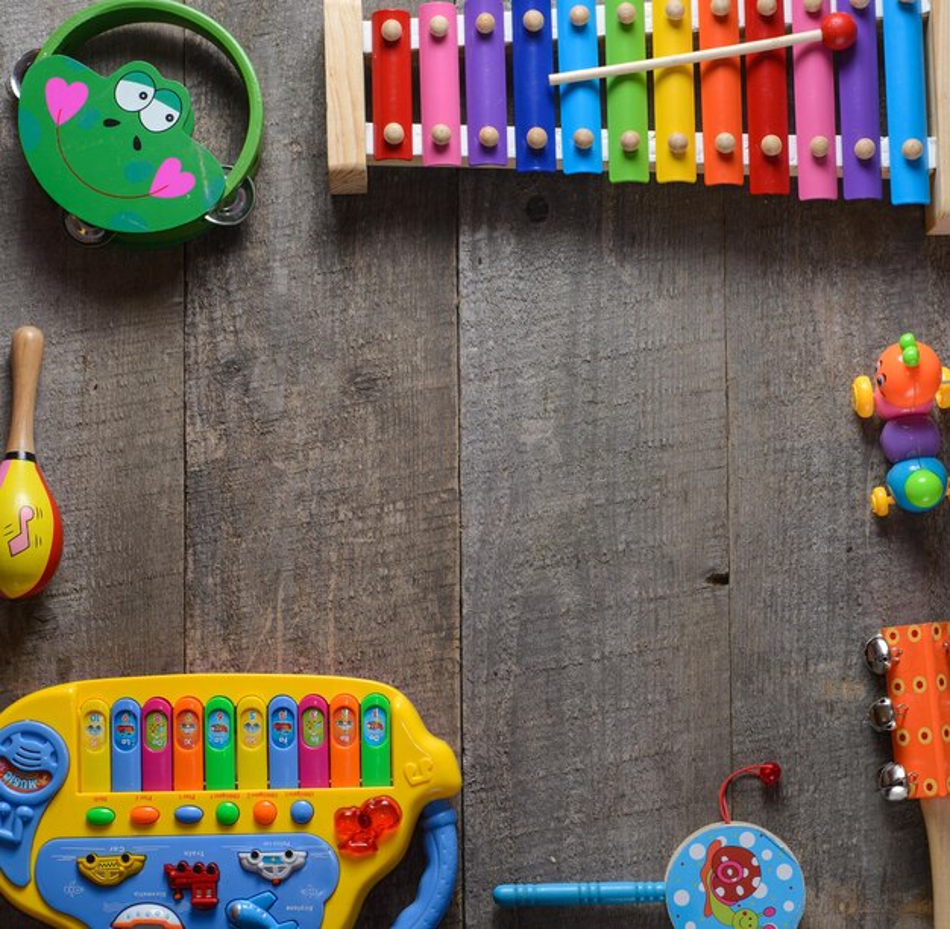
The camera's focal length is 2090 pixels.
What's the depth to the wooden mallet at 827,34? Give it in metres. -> ~1.296 metres
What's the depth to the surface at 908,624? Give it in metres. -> ~1.324 metres
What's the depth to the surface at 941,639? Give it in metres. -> ~1.307 metres
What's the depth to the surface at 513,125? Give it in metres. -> ~1.327 metres
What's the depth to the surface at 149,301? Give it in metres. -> ~1.332 metres
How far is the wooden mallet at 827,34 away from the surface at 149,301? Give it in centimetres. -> ~45.8 centimetres
